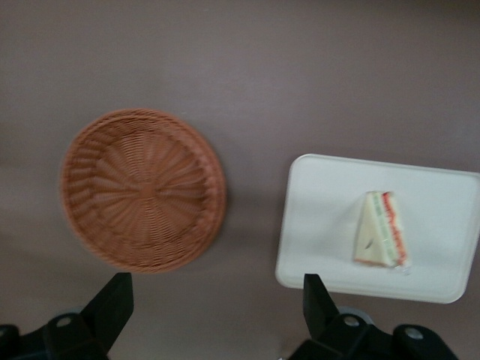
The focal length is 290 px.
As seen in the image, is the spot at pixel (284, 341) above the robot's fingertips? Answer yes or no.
No.
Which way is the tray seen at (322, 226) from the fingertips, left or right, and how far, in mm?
Right: 171 mm.
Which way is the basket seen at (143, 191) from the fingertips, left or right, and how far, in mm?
Left: 172 mm.
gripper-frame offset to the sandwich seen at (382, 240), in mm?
Right: 253 mm / down: 98 mm / forward: 319 mm.
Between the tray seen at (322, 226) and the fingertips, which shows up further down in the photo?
The fingertips.
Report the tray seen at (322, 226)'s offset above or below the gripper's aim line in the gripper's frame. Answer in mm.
Down: 95 mm.
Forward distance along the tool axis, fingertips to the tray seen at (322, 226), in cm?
38.9 cm.
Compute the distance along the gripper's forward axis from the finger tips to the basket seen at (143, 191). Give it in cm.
38.8 cm.
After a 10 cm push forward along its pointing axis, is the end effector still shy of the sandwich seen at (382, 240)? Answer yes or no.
Yes.
